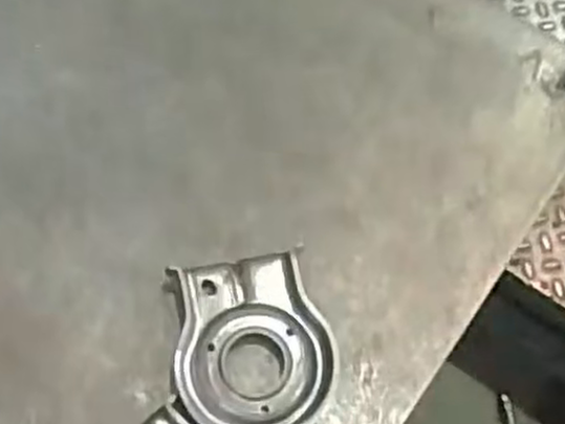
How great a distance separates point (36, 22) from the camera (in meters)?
0.619

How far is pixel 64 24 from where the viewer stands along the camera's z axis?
620mm

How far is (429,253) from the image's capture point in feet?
1.833

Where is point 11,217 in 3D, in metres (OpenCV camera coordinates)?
(-0.192, 0.004, 0.551)

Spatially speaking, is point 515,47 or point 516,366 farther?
point 516,366

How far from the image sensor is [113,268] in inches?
21.42

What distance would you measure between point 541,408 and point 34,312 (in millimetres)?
939

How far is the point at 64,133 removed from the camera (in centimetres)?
58.1

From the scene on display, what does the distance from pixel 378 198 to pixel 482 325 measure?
28.86 inches

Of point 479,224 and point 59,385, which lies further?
point 479,224

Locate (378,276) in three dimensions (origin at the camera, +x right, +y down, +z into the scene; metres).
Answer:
(0.068, 0.046, 0.547)

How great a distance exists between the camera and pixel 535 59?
62.9 cm

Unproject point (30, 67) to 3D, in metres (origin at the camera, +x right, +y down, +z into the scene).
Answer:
(-0.192, -0.110, 0.600)

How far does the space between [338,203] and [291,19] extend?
168 mm

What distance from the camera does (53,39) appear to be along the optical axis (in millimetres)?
613

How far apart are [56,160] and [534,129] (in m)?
0.360

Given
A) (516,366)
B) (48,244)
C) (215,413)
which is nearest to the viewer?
(215,413)

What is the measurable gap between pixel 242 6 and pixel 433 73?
0.530ft

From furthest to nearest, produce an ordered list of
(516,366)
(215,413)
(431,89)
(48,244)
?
(516,366) → (431,89) → (48,244) → (215,413)

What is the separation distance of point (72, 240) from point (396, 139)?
9.86 inches

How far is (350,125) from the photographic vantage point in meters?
0.601

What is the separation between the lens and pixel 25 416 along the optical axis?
1.630 ft

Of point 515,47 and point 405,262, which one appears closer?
point 405,262
